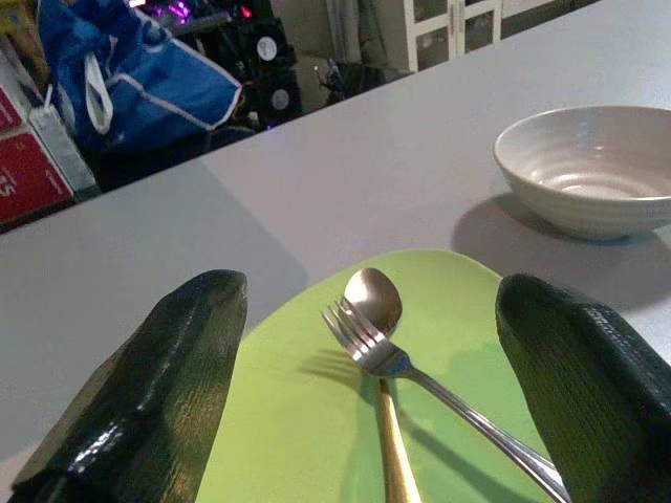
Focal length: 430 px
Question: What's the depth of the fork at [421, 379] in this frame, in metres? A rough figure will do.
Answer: It's 0.22 m away.

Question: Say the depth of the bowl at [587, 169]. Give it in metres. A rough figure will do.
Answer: Close to 0.36 m.

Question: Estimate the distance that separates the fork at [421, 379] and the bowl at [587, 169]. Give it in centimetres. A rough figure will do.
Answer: Approximately 26 cm.

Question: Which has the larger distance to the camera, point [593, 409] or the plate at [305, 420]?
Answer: The plate at [305, 420] is further away.

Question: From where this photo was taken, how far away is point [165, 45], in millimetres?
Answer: Somewhere near 715 mm.

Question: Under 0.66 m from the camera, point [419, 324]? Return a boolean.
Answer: True

